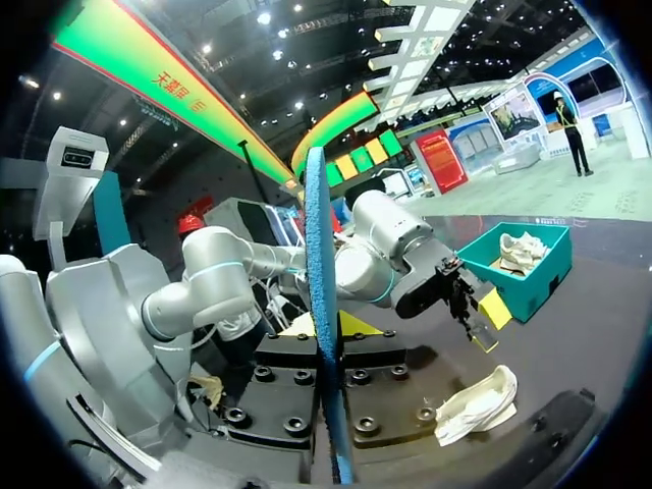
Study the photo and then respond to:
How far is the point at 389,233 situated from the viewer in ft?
1.123

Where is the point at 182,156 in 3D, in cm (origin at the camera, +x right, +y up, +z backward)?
(-505.6, 267.0, -579.1)

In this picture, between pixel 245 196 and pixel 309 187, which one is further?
pixel 245 196

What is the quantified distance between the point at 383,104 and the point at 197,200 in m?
7.914

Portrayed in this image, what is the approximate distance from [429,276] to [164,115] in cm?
671.3

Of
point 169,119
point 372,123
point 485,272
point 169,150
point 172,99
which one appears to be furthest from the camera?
point 372,123

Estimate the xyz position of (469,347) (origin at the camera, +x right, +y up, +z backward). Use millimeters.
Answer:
(366, -300, -425)

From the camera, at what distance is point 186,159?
6.045 meters

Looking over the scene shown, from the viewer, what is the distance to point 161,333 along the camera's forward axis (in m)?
0.352

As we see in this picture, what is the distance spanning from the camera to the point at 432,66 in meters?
5.697

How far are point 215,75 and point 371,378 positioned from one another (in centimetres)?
649.3

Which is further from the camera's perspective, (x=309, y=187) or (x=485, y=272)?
(x=485, y=272)

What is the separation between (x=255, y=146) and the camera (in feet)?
22.145

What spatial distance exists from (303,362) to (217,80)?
6573 mm

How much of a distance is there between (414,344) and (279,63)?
21.820 feet

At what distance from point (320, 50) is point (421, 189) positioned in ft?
19.331

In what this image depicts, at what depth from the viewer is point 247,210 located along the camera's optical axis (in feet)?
18.393

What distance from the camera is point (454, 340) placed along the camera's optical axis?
484 mm

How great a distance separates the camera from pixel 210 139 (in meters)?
5.570

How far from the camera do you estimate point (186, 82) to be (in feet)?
11.181

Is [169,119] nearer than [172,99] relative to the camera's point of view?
No

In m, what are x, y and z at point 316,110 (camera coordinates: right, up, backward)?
(-0.533, 4.643, -7.157)

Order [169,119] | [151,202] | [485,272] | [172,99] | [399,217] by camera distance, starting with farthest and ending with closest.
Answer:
[151,202] > [169,119] > [172,99] > [485,272] > [399,217]
